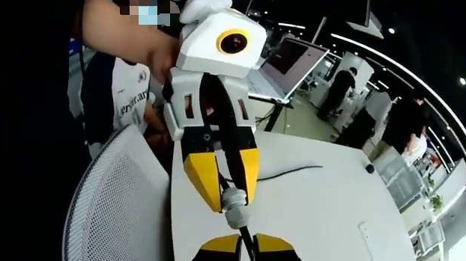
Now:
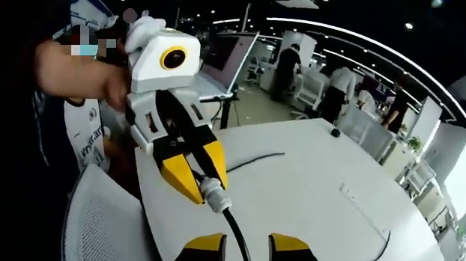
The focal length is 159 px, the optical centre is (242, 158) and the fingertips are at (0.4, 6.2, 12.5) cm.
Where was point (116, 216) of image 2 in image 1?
[141, 187]
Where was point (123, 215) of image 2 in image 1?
[148, 188]
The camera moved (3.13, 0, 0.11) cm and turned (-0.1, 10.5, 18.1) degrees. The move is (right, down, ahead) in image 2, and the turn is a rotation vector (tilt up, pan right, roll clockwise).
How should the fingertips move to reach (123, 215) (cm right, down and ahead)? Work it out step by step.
Same point in image 1: (148, 188)
Lens distortion: too large to triangulate
Estimated depth ≈ 22.9 cm
Right of the camera ≈ -23.1 cm
Down from the camera ≈ 11.2 cm
From the fingertips = (right, down, depth) − fingertips = (-23.1, 11.2, 22.9) − (0.4, 6.2, 12.5) = (-23.5, 5.0, 10.4) cm
Between the fingers? no
